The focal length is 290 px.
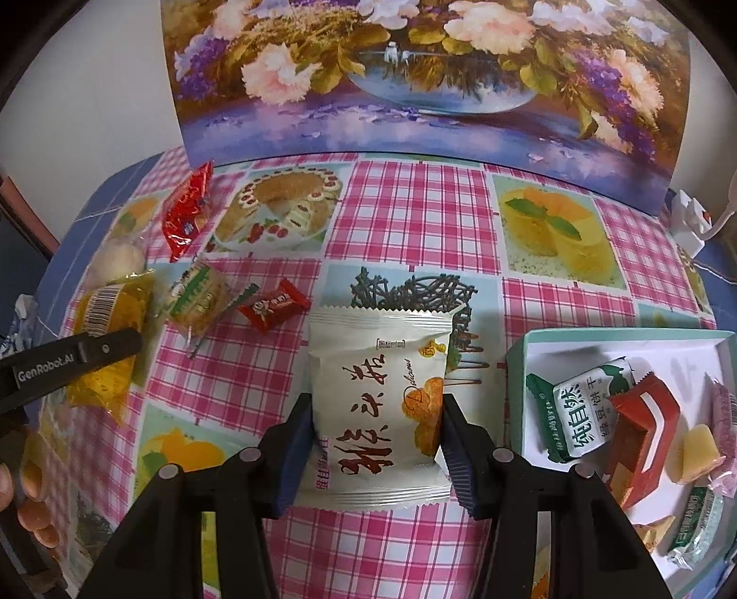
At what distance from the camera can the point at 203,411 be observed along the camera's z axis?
152 mm

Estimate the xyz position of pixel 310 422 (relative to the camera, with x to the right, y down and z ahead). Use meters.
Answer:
(-0.022, 0.046, 0.099)

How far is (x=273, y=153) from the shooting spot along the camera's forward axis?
0.906 feet

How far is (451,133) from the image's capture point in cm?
22.8

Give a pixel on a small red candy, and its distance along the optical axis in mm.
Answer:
[275, 306], 168 mm

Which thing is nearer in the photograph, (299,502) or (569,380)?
(299,502)

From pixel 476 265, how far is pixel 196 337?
196mm

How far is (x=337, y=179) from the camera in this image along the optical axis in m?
0.242

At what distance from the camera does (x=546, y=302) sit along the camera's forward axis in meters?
0.165

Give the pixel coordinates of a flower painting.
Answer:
(415,74)

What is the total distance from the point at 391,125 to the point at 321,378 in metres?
0.237

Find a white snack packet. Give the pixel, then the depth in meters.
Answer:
[377,397], 0.103 meters

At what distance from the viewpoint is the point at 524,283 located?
17.3 centimetres

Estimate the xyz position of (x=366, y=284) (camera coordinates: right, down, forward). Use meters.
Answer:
(-0.001, -0.010, 0.185)

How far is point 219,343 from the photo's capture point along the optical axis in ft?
0.574

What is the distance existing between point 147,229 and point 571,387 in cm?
41.1

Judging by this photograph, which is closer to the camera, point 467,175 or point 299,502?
point 299,502

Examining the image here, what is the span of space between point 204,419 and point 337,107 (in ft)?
0.924

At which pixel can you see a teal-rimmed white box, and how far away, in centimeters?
[518, 369], 12.4 centimeters

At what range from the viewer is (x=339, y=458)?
0.093 meters

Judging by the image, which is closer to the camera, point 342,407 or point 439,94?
point 342,407
